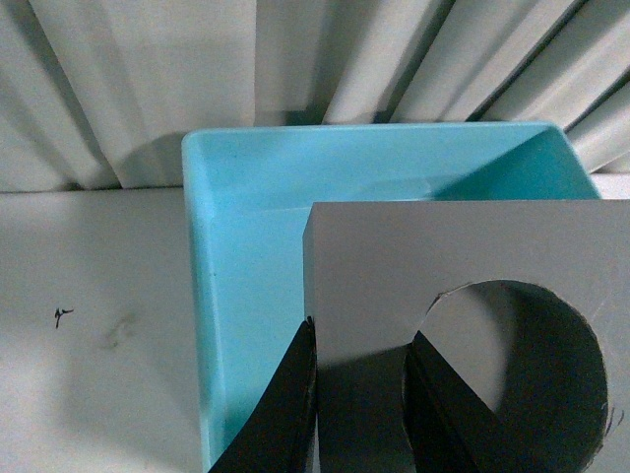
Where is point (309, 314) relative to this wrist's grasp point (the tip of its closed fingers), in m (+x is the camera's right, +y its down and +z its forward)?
(-0.010, -0.002, 0.003)

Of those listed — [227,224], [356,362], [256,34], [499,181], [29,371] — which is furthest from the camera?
[499,181]

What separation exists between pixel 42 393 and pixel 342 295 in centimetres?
28.0

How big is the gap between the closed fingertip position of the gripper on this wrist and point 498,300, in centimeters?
4.1

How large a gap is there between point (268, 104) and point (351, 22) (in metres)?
0.085

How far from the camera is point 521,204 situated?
0.096 m

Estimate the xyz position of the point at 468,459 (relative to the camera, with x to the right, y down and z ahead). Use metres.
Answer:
(0.024, 0.035, 0.062)

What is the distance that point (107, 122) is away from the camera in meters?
0.256

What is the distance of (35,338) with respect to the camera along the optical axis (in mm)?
284

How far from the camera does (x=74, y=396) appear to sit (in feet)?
0.889

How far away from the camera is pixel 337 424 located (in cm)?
8.5

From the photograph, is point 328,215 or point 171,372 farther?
point 171,372

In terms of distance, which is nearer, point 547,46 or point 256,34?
point 256,34

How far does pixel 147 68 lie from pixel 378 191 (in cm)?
22.1

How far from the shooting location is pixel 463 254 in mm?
92

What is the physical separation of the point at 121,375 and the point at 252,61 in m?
0.235

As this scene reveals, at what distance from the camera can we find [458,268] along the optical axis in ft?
0.301

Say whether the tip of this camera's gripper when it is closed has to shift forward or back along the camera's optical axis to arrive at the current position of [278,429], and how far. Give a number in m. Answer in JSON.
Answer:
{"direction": "back", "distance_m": 0.037}

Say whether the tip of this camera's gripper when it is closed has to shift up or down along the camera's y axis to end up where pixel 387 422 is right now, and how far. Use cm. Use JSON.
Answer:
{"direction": "down", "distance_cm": 1.8}

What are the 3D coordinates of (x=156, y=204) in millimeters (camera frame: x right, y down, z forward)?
(-140, -33, 346)

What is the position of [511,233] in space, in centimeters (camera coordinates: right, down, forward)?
(4.7, -0.2, 9.4)

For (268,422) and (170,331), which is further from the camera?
(170,331)

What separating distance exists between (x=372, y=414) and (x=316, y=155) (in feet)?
0.809

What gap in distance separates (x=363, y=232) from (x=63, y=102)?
24.5 cm

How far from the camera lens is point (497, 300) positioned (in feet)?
0.345

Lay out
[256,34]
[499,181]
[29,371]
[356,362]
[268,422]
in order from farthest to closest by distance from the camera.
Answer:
[499,181] > [29,371] > [256,34] > [356,362] > [268,422]

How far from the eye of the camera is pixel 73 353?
0.930 feet
